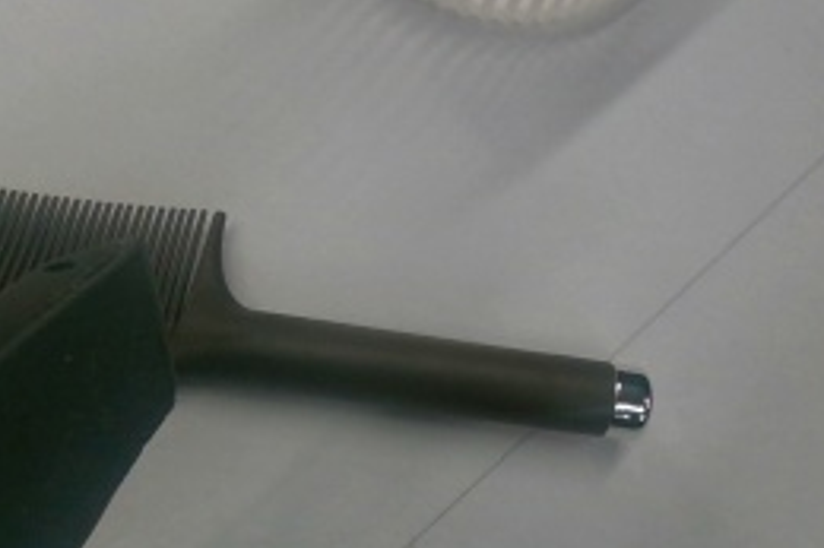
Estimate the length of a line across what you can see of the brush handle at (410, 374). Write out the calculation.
Physical size ≈ 1.6 cm
Opposite edges: (406, 403), (416, 338)
Size in pixels = √((416 - 406)² + (403 - 338)²) = 66 px
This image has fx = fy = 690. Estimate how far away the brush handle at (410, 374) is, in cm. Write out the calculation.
Distance = focal length · physical size / size in pixels = 690 · 1.6 / 66 = 16.7 cm
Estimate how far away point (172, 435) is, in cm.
16.6
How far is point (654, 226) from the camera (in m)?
0.205
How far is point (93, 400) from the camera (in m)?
0.072
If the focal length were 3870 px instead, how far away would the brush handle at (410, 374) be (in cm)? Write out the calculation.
Distance = focal length · physical size / size in pixels = 3870 · 1.6 / 66 = 93.8 cm
